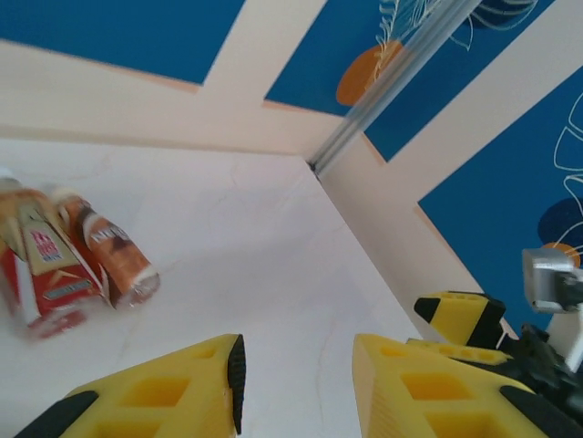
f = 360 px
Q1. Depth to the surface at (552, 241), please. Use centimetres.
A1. 59.3 cm.

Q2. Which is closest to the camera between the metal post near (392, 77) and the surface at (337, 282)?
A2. The surface at (337, 282).

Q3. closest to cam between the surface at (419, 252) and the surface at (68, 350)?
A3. The surface at (68, 350).

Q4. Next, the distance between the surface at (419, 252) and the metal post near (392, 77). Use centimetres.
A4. 37.2 cm.

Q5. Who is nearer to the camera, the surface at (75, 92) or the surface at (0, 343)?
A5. The surface at (0, 343).

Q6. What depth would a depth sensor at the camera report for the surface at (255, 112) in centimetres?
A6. 65.3 cm.

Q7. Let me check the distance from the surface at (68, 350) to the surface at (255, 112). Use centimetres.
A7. 46.9 cm.

